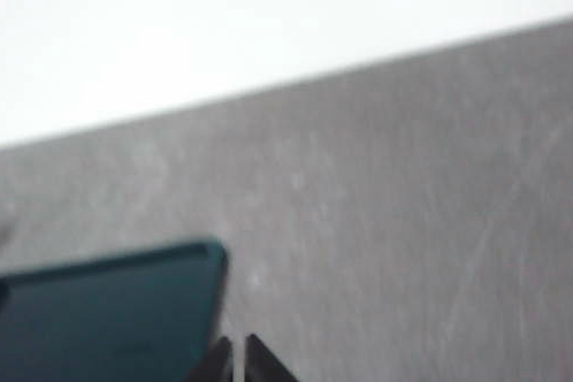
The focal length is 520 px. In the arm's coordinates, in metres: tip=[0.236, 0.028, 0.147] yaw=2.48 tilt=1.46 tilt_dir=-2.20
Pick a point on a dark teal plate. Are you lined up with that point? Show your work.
Dark teal plate: at (86, 344)
Spot straight below the gripper: below the image
Error right in the image ≈ -0.140 m
Error up in the image ≈ 0.176 m
Image right, in the arm's axes = (cos(yaw), sin(yaw)) = (cos(2.48), sin(2.48)) = (-0.789, 0.614)
Image up, in the arm's axes = (-sin(yaw), cos(yaw)) = (-0.614, -0.789)
Move = error right × image right + error up × image up = -0.140 × (-0.789, 0.614) + 0.176 × (-0.614, -0.789) = (0.002, -0.225) m
Target = tip + move = (0.236, 0.028) + (0.002, -0.225) = (0.238, -0.197) m
Distance to move = √(0.002² + (-0.225)²) = 0.225 m
Lined up (within 0.02 m)? 0.225 ≥ 0.02, so no
